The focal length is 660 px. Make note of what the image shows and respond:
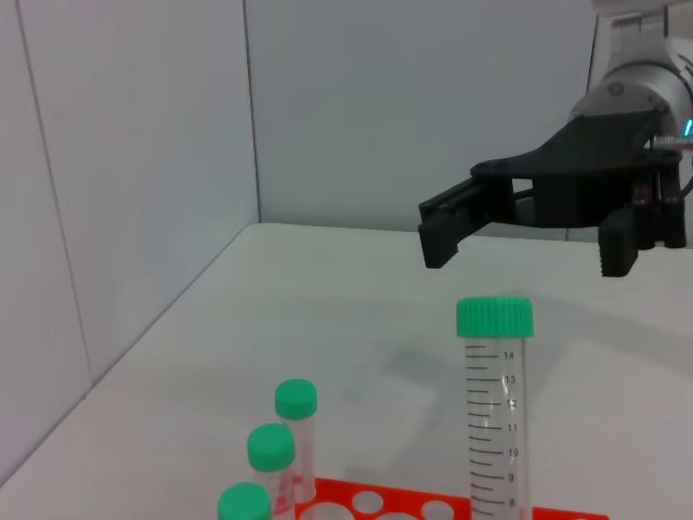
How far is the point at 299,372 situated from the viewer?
535 millimetres

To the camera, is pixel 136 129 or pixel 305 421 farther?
pixel 136 129

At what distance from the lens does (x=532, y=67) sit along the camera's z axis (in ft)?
2.289

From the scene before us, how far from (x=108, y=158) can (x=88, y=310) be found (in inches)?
4.50

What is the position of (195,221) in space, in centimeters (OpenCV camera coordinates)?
(-14.3, -4.1, 65.9)

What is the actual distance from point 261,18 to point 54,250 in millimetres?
401

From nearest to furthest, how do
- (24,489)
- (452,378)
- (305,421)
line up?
(305,421) < (24,489) < (452,378)

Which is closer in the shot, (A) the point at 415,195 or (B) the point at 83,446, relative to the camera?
(B) the point at 83,446

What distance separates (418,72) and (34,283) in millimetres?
464

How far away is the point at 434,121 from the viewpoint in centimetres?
74.3

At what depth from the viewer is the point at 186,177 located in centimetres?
63.0

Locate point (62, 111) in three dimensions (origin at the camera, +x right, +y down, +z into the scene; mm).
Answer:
(-182, -100, 438)

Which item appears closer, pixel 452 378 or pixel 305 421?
pixel 305 421

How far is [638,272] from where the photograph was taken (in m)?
0.705

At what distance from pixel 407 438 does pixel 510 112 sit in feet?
1.346

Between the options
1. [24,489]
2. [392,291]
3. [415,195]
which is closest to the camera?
[24,489]

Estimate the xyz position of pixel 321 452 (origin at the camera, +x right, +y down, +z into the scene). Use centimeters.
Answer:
(-1.2, 12.9, 45.0)

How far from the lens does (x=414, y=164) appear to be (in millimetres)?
769

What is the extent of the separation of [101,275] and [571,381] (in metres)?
0.375

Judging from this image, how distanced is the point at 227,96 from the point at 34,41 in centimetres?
31.2

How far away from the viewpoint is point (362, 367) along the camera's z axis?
54.1 centimetres

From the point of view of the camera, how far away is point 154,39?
21.36 inches

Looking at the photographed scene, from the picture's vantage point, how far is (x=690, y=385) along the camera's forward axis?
1.714 ft
